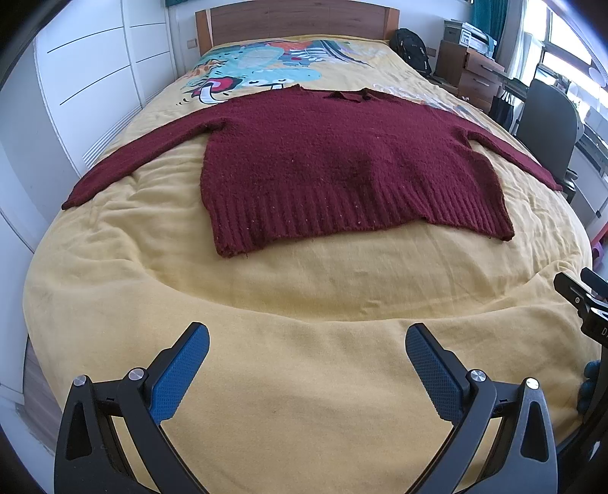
For point (230,84) versus point (439,245), the deeper object is point (230,84).
Depth-wise, point (128,117) exceeds point (288,299) by 72.9 cm.
The direct distance between point (439,245) and point (128,117) works out to 167.8 cm.
Going straight from point (280,141) to point (361,304) covers 27.1 cm.
Of point (361,304) and point (280,141), the more remote from the camera is point (280,141).
The distance between the lens and point (226,106) is 44.0 cm.
